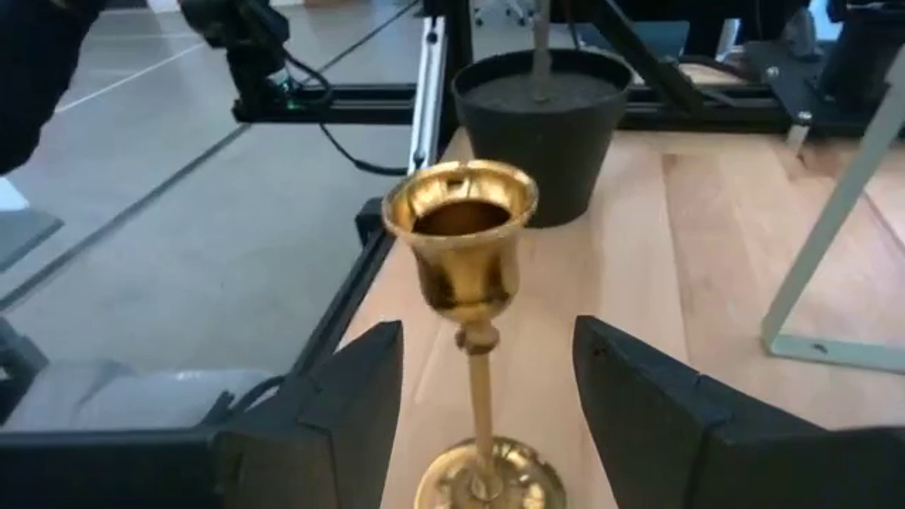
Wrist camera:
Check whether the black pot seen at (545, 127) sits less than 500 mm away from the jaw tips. yes
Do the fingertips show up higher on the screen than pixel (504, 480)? yes
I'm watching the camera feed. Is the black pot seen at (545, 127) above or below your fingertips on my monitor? above
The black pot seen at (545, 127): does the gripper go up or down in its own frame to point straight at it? up
